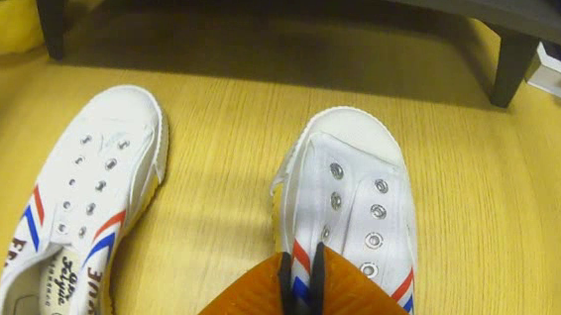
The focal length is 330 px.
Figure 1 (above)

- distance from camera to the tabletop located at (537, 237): 18.6 centimeters
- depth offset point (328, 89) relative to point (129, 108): 4.7 centimeters
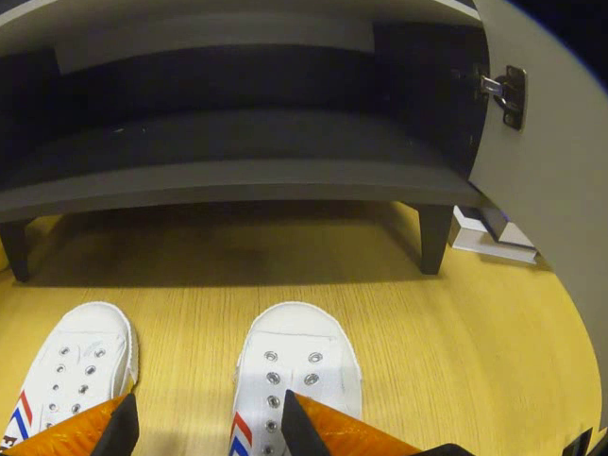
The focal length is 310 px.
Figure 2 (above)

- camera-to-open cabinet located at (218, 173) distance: 19.6 centimeters
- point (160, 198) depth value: 17.9 centimeters
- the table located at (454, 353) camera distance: 22.8 centimeters
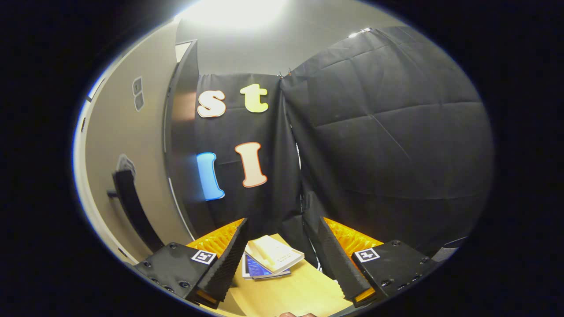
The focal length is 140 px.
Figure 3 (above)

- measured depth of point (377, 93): 39.7 centimeters
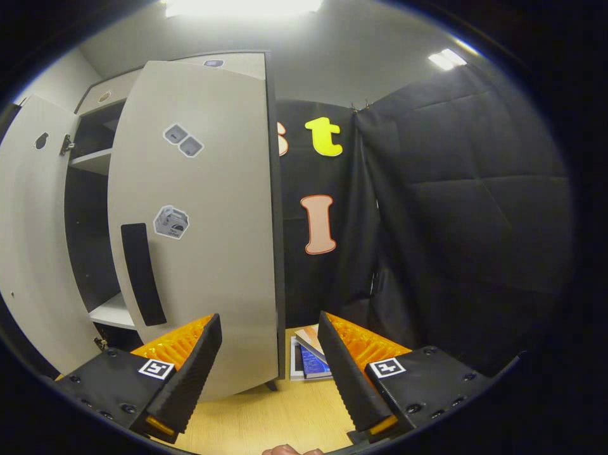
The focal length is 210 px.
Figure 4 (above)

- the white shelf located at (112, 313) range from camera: 27.6 centimeters
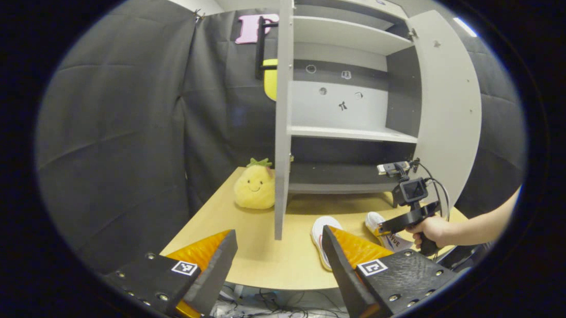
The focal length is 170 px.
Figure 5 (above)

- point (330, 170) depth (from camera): 64.3 centimeters
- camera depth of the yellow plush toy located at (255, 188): 56.4 centimeters
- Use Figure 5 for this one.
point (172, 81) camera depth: 65.7 centimeters
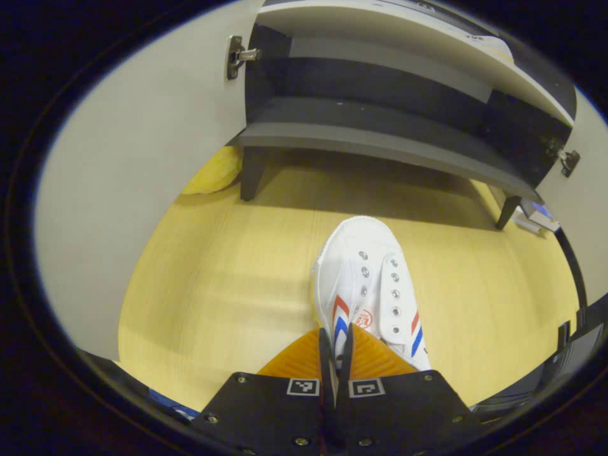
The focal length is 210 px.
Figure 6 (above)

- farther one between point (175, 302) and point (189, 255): point (189, 255)
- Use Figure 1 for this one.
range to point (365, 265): 14.3 centimeters
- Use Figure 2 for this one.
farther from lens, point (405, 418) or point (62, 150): point (62, 150)
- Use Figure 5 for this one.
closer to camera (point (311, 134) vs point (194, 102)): point (311, 134)
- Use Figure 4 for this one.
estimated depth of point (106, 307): 28.7 centimeters
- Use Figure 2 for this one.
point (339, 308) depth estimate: 25.7 centimeters
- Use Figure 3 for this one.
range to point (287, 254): 46.6 centimeters
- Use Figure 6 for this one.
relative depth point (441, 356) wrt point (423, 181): -18.9 centimeters
